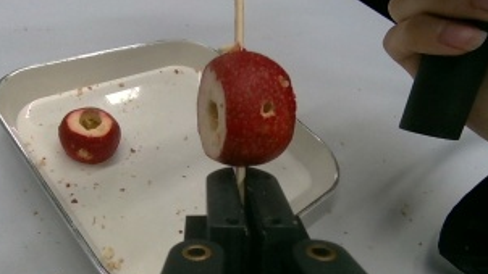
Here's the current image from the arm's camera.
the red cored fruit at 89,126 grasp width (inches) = 1.1
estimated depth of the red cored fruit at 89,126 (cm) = 17.5
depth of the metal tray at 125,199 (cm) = 17.0
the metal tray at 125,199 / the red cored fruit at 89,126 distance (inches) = 1.6
